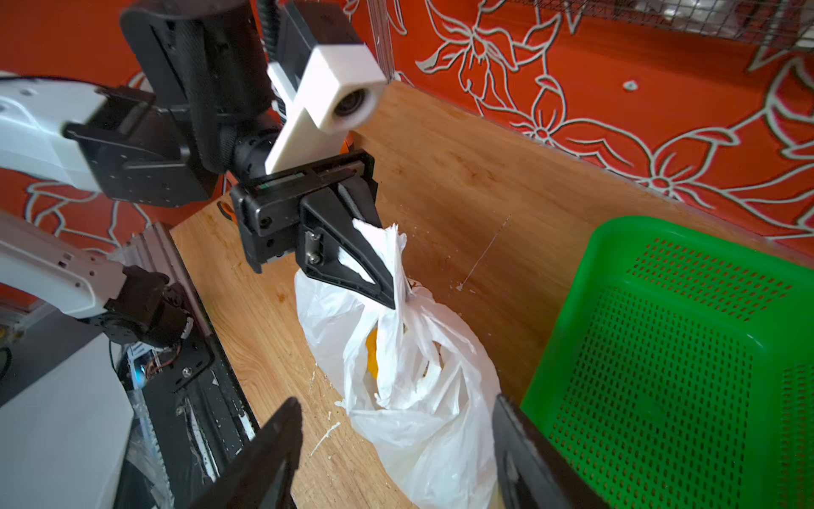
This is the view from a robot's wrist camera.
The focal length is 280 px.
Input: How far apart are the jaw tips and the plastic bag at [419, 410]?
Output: About 0.090 m.
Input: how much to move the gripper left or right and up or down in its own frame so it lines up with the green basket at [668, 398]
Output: Right: 0.320 m and down: 0.213 m.
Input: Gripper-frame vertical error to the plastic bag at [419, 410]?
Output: Down: 0.073 m.
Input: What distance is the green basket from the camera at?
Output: About 0.339 m.
